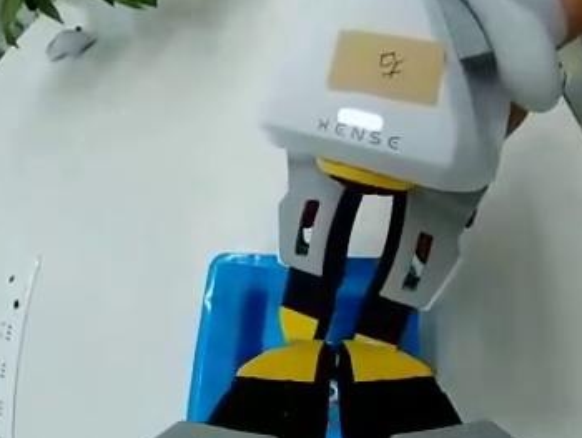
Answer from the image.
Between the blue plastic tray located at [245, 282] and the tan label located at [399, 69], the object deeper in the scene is the blue plastic tray.
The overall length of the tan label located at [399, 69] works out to 1 inch.
